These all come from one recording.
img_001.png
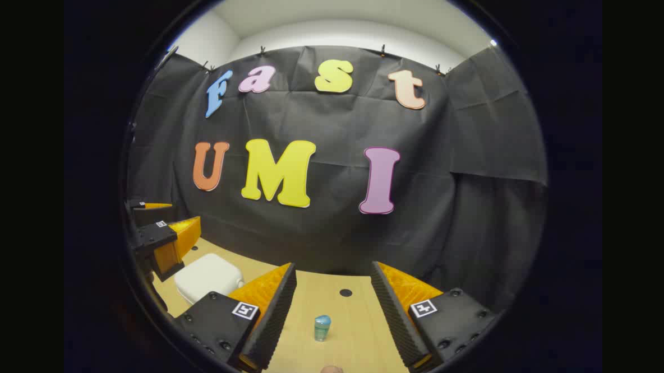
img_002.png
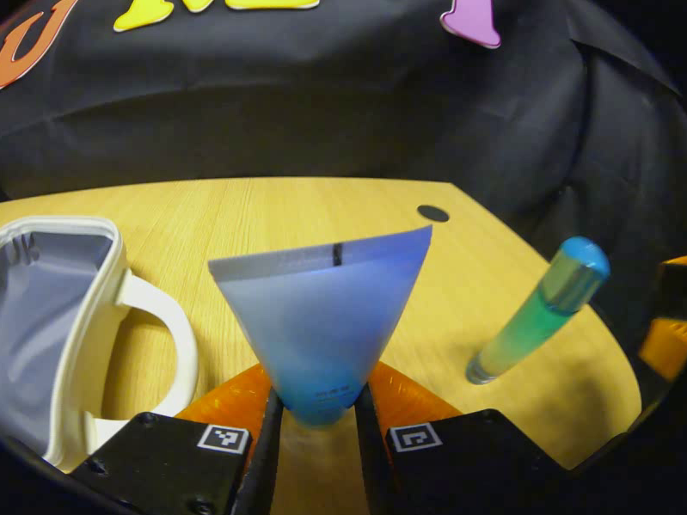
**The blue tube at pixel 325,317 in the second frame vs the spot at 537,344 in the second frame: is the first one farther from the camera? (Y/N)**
N

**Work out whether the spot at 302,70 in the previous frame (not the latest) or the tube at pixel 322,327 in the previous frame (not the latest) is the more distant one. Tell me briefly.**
the spot at 302,70 in the previous frame (not the latest)

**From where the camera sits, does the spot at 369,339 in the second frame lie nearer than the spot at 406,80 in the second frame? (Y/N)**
Y

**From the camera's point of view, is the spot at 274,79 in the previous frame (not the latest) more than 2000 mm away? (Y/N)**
N

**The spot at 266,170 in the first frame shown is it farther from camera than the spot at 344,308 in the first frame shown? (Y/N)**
Y

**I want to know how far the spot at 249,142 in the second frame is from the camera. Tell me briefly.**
It's about 368 mm away.

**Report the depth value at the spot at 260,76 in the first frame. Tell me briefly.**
Roughly 783 mm.

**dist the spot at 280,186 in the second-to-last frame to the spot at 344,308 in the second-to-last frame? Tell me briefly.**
Straight line: 640 mm.

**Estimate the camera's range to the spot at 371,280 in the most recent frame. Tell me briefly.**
About 63 mm.

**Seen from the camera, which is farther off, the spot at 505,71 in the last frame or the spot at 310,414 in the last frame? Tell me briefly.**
Farther: the spot at 505,71 in the last frame

